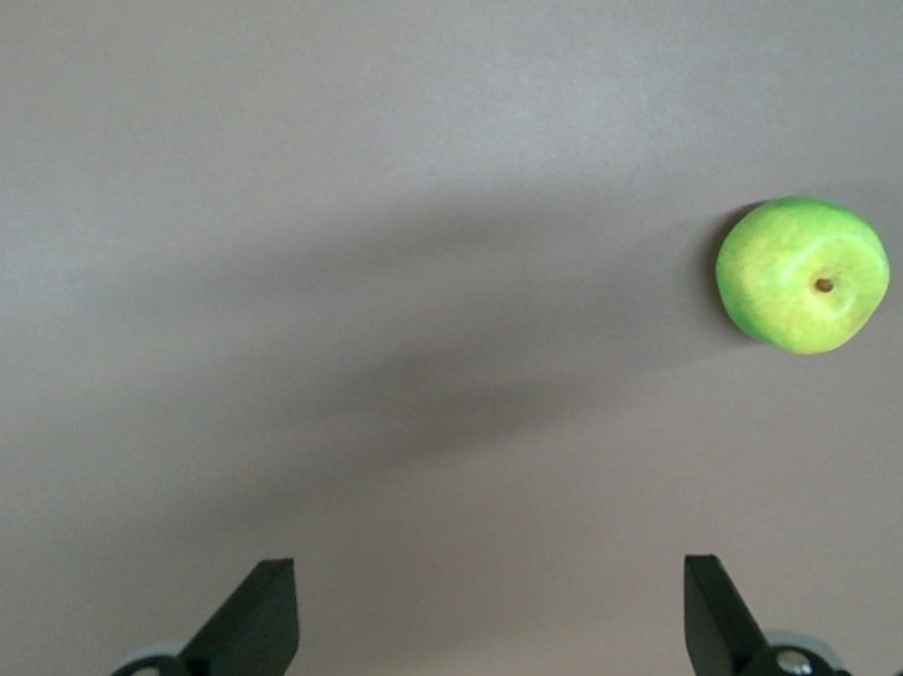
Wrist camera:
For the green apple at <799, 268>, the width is 81 millimeters.
